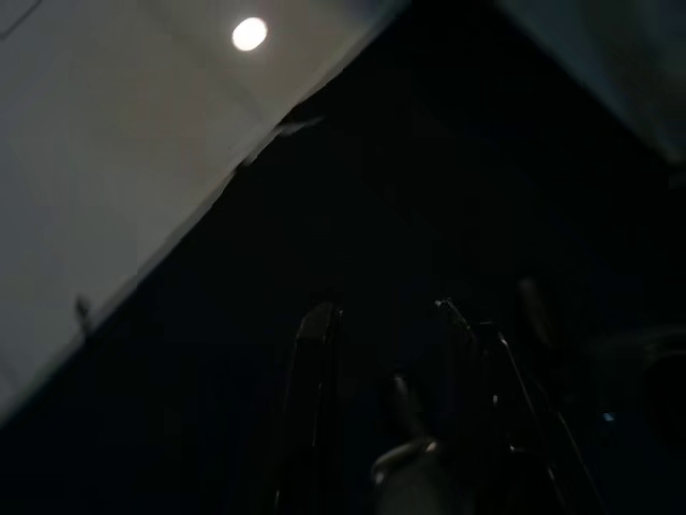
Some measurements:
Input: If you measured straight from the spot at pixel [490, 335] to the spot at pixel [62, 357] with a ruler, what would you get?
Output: around 76.6 cm
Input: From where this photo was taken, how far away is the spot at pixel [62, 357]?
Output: around 67.5 cm
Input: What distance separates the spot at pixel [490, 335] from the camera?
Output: around 9.3 cm
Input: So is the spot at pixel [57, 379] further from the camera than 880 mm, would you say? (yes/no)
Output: no
